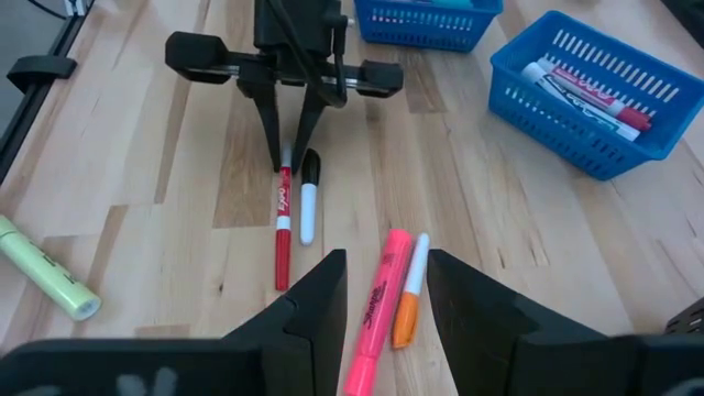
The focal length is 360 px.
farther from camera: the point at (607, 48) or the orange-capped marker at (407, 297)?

Farther: the point at (607, 48)

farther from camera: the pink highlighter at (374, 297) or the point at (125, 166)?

Farther: the point at (125, 166)

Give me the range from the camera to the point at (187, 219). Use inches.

It's about 11.4 in away.

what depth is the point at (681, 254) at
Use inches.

I'd estimate 11.1 in.

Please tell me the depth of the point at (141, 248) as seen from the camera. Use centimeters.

The point at (141, 248) sits about 27.5 cm away.

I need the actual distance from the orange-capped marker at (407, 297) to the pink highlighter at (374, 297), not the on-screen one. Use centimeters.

That's roughly 2.4 cm.

